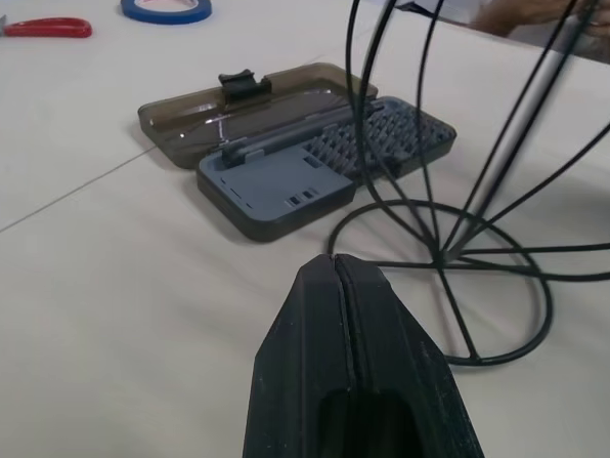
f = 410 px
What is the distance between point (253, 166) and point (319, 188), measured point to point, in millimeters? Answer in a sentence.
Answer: Going straight from point (253, 166) to point (319, 188) covers 45 mm.
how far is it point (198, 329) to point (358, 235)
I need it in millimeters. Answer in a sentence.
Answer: The actual distance between point (198, 329) and point (358, 235) is close to 111 mm.
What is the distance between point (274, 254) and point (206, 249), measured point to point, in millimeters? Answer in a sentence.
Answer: The vector from point (274, 254) to point (206, 249) has a length of 38 mm.
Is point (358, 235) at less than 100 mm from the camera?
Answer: Nope
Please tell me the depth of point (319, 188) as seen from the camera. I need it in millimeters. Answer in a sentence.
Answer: The depth at point (319, 188) is 253 mm.
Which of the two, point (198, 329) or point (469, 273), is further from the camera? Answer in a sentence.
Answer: Checking point (198, 329) against point (469, 273), the farther from the camera turns out to be point (469, 273).
